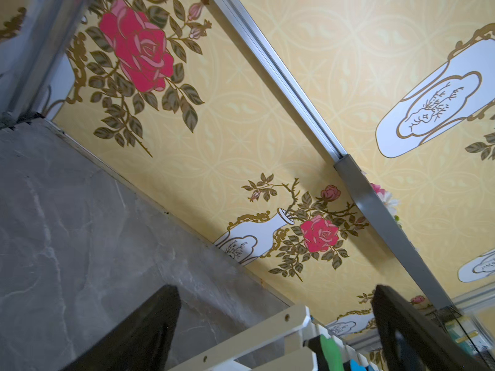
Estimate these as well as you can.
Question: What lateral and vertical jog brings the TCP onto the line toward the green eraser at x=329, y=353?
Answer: Right 5.0 cm; down 12.1 cm.

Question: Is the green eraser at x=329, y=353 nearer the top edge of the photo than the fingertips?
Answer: No.

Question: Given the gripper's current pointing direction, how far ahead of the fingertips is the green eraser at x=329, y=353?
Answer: 3.5 cm.

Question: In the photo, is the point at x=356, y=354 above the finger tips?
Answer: No.

